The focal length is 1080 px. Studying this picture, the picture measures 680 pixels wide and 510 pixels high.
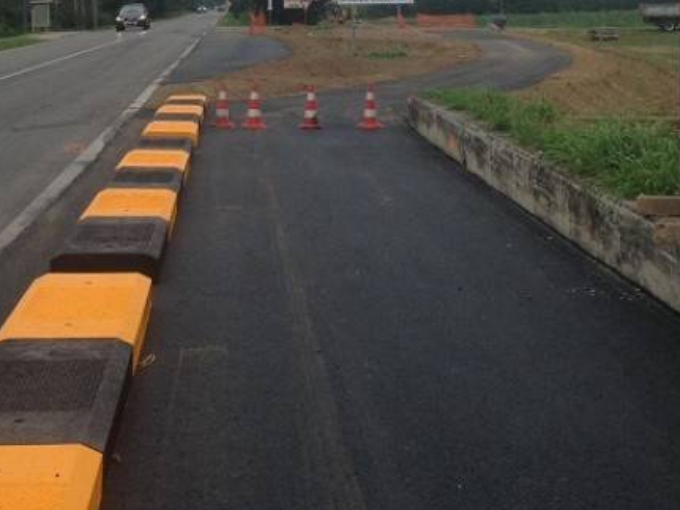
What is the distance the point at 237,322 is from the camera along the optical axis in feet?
21.8

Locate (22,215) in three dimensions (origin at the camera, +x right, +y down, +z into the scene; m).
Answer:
(-2.92, -0.36, 9.97)

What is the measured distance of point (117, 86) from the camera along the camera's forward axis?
24.7m

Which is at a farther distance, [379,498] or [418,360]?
[418,360]

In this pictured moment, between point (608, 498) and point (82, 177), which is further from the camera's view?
point (82, 177)

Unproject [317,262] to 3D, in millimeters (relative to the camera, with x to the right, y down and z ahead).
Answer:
(-167, 60, 8202)

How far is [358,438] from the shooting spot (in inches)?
193

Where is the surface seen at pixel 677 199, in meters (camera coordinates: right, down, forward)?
(2.20, -0.36, 7.06)

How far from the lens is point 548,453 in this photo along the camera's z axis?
4.77m

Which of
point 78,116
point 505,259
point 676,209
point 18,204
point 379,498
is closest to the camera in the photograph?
point 379,498

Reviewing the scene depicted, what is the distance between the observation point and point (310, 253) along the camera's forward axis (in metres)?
8.52

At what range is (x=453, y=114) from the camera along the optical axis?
48.2ft

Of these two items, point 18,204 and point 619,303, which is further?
point 18,204

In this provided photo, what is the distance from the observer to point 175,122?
52.1 ft

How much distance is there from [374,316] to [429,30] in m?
50.0

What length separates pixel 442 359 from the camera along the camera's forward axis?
6002mm

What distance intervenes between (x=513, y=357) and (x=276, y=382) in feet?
4.51

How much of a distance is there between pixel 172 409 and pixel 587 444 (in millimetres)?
1968

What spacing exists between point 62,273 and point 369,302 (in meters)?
2.05

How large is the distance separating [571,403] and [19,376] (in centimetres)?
270

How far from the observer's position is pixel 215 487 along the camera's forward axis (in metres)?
4.42

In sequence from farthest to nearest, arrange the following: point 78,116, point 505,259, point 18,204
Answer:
point 78,116 → point 18,204 → point 505,259

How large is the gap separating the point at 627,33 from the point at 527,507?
55.3 m
